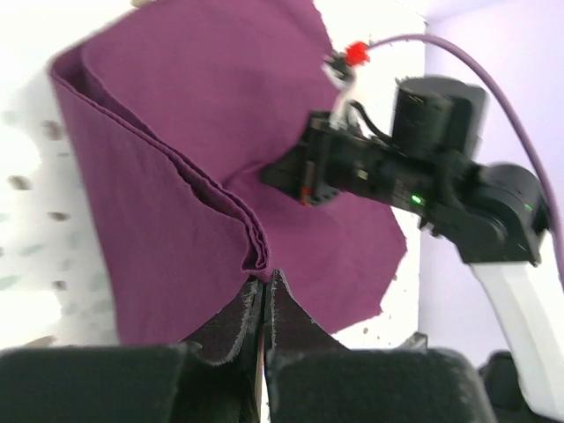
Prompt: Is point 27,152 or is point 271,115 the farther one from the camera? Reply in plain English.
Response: Looks like point 271,115.

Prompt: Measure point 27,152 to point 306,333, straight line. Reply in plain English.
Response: 292 mm or so.

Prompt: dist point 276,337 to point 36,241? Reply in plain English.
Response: I'd say 285 mm.

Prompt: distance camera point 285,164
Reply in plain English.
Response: Around 400 mm.

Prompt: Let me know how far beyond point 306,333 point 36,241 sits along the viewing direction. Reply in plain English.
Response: by 197 mm

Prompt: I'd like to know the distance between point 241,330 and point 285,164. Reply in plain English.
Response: Looks like 330 mm.

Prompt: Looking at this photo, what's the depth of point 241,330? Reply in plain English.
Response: It's 82 mm away.

